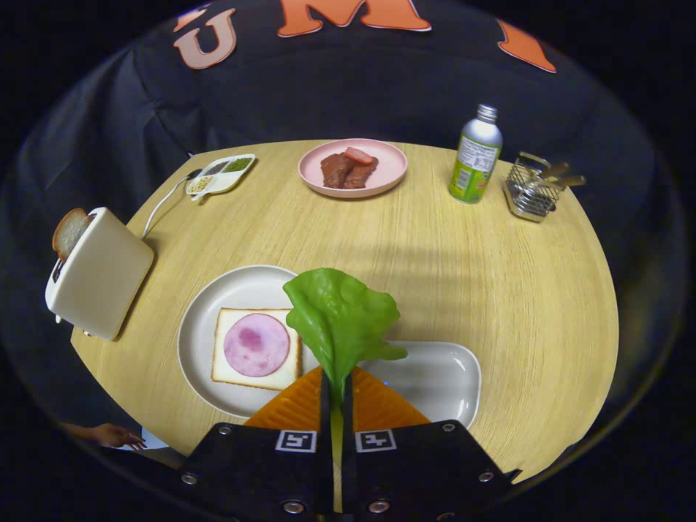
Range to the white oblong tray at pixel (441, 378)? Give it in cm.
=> 20.3
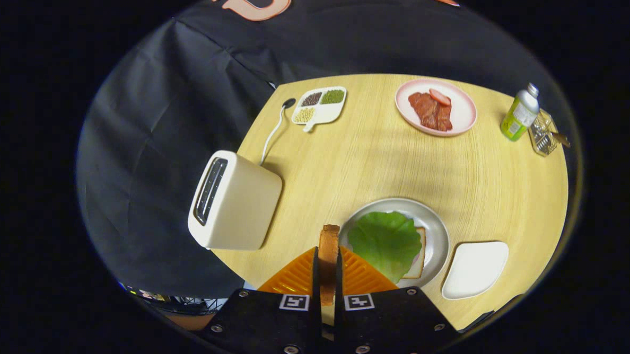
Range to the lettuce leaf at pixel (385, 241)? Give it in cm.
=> 26.0
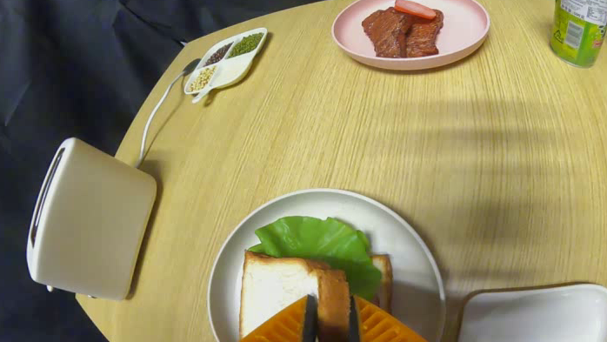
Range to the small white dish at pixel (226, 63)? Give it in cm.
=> 44.9
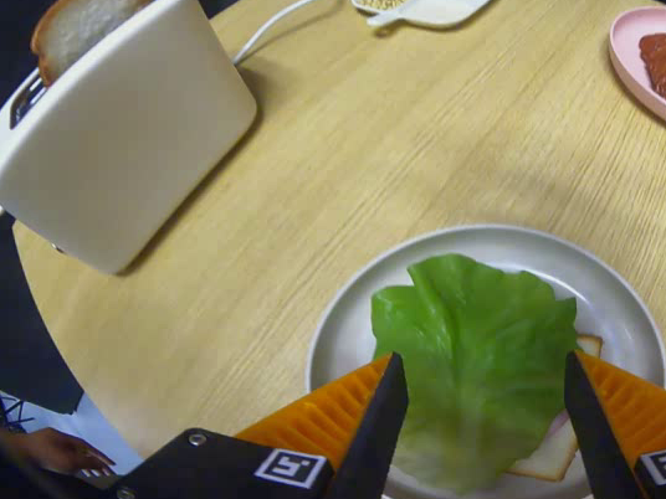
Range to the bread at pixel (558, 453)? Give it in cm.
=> 17.1
